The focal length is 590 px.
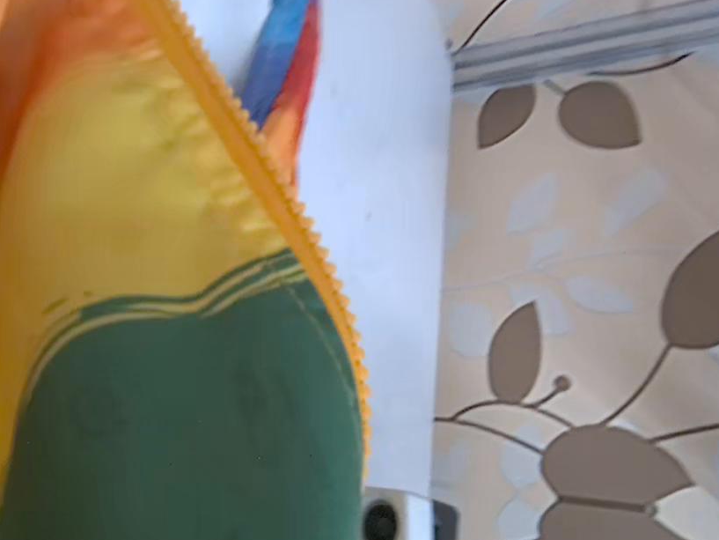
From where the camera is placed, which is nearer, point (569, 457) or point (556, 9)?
point (569, 457)

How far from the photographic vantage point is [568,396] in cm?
66.6

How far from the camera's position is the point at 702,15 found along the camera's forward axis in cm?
70.2

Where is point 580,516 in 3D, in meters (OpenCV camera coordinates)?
(0.229, 0.245, 0.626)

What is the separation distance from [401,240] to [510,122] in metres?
0.316

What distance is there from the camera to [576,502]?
0.631m

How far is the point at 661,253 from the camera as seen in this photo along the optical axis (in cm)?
67.9

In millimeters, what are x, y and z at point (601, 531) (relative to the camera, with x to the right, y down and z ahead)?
(247, 255, 616)

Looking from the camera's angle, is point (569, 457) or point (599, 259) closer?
point (569, 457)

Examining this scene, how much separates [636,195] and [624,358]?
168 millimetres

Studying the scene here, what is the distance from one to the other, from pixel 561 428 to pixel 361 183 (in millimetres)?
378

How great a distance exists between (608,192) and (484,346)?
206 mm

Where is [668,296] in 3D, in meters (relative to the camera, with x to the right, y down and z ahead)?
(0.315, 0.032, 0.664)

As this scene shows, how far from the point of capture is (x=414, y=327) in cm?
56.5

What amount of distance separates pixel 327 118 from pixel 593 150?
451mm

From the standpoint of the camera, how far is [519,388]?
0.684 metres

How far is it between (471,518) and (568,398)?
0.163m

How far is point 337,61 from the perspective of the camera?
0.402 metres

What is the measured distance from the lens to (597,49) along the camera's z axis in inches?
28.94

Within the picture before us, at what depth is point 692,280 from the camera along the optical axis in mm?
661
